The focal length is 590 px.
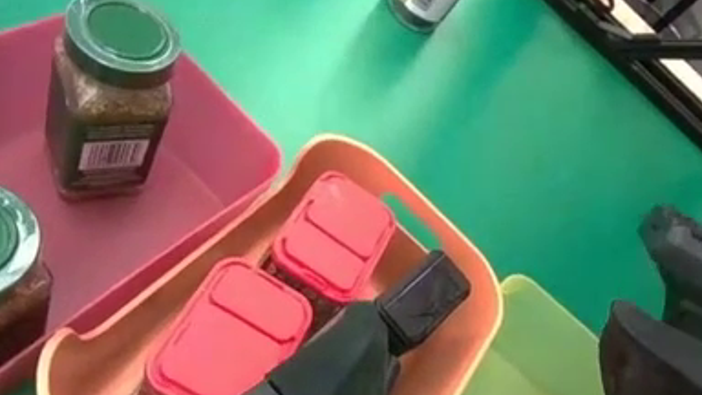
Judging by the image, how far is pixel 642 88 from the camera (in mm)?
719

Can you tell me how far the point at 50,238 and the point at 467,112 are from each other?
0.35 m

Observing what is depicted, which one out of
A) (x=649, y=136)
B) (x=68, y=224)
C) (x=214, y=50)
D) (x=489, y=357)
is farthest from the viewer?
(x=649, y=136)

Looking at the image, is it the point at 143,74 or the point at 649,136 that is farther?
the point at 649,136

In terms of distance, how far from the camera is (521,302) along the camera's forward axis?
0.37m

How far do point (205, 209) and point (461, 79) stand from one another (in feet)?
0.96

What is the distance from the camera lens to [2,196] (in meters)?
0.21

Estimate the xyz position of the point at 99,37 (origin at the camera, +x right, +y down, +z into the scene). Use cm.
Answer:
(-10.1, -6.5, 26.3)

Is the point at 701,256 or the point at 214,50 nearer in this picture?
the point at 701,256

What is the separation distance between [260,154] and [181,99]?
0.179ft

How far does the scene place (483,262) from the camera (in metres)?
0.33

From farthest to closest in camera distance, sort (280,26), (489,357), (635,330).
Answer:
1. (280,26)
2. (489,357)
3. (635,330)

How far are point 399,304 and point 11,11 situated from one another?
29.0 cm

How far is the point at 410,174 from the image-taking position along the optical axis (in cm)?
46.0

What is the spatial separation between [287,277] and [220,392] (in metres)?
0.07

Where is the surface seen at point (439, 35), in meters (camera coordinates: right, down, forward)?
(0.087, -0.156, 0.573)

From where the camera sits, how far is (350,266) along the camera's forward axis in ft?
0.94

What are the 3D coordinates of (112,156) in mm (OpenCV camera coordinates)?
(-114, -19, 309)

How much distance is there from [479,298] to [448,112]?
23.4 centimetres

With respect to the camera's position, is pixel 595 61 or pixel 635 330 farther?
pixel 595 61

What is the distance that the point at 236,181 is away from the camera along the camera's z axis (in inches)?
13.99

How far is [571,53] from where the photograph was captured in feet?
2.24

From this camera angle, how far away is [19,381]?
0.27m
